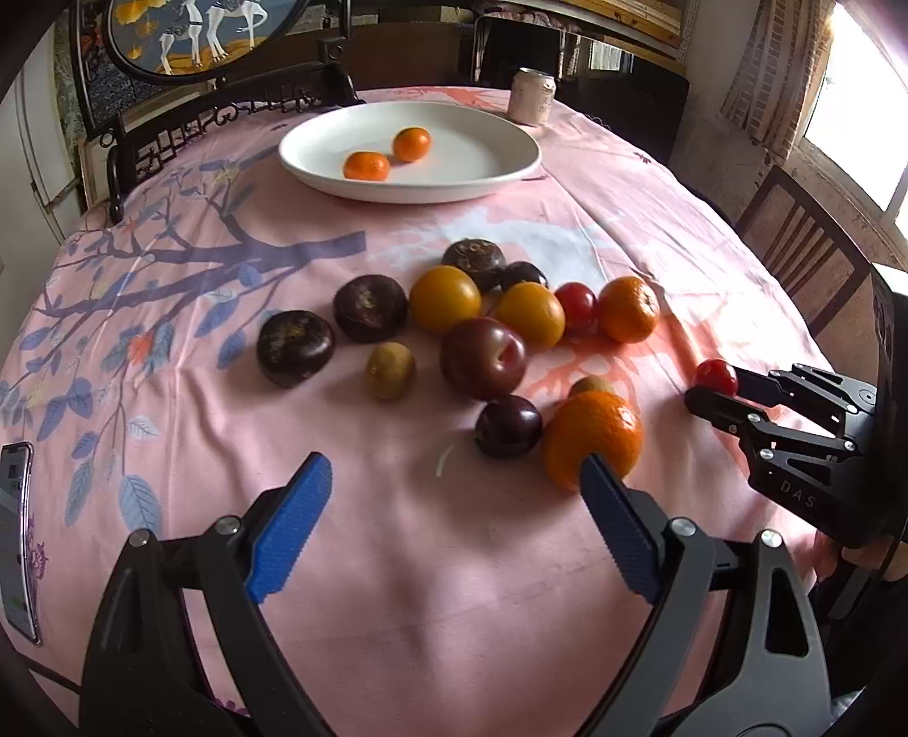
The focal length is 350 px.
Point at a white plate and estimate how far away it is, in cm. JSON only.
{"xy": [477, 152], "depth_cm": 33.2}
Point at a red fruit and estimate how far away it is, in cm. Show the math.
Pixel: (578, 300)
Edges: (571, 282), (586, 330)
Span in pixels = √((586 - 571)² + (330 - 282)²) = 50 px
Actual span ≈ 2.9 cm
Distance = focal length · actual span / span in pixels = 350 · 2.9 / 50 = 20.3 cm
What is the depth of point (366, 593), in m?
0.114
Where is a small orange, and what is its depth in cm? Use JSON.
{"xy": [629, 305], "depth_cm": 17.7}
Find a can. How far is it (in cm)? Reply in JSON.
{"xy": [534, 88], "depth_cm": 38.3}
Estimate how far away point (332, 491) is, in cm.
13.8
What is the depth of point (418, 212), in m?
0.255
